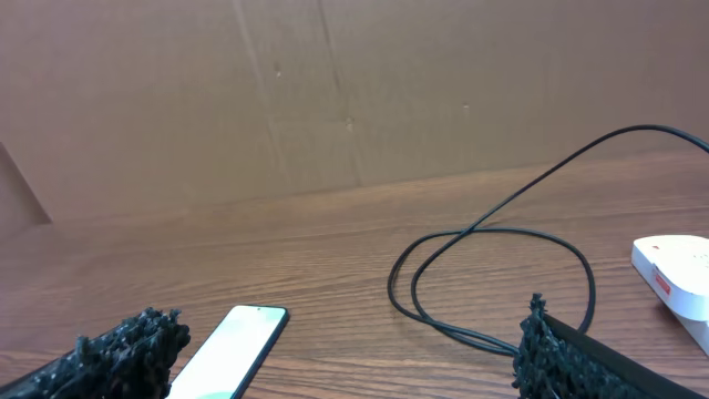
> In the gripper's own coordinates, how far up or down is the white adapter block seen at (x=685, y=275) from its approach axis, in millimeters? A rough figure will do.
84 mm down
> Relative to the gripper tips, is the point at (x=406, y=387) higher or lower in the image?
Lower
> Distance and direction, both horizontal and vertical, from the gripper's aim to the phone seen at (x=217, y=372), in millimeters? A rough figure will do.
125 mm left; 214 mm down
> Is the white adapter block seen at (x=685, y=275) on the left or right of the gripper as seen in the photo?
Right
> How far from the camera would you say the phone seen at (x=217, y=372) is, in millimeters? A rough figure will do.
331 mm
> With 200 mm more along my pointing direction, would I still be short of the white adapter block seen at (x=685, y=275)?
No
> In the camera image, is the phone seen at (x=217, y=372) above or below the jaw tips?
Below
